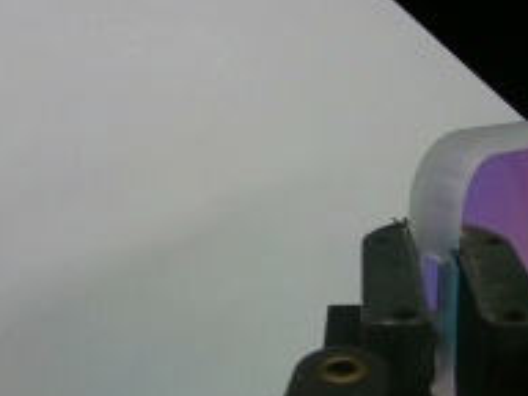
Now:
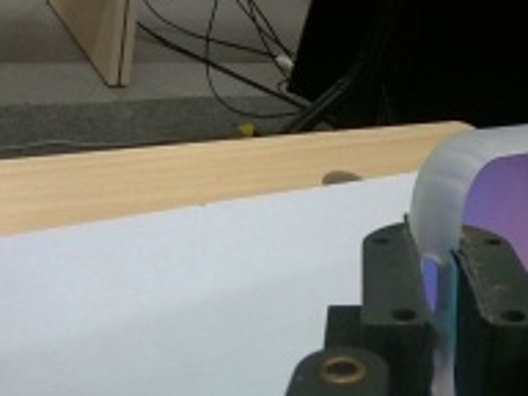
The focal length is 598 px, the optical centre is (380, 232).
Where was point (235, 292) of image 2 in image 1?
out of view
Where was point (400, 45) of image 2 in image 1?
out of view
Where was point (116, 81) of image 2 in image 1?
out of view
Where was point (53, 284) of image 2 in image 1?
out of view
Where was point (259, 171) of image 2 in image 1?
out of view
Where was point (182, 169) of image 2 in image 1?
out of view
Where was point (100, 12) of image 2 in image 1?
out of view
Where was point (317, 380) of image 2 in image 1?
on the gripper
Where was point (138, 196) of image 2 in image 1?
out of view
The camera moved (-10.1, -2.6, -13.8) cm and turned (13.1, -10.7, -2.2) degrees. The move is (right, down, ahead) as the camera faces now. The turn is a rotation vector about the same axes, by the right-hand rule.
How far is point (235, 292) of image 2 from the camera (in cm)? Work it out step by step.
Same point in image 1: out of view, so can't triangulate
Estimated depth ≈ 36.2 cm
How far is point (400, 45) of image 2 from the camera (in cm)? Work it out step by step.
Same point in image 1: out of view, so can't triangulate
Estimated depth ≈ 142.5 cm
